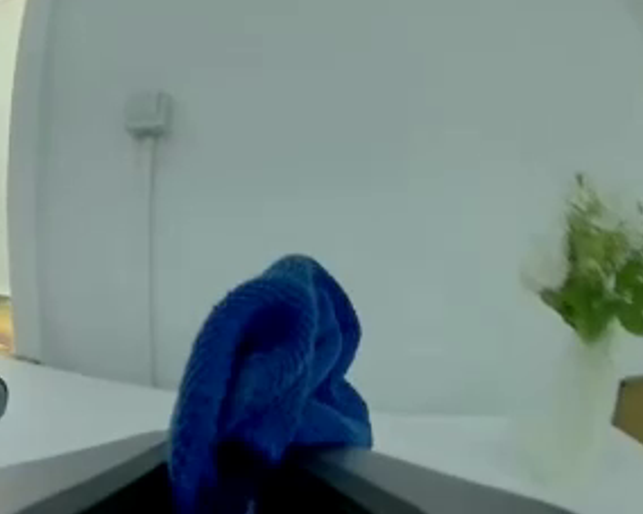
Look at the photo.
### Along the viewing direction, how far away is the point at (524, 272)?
338 mm

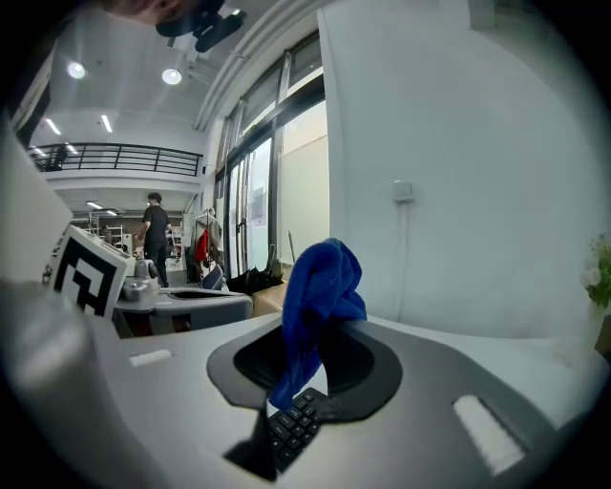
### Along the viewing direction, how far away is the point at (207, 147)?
3264 mm

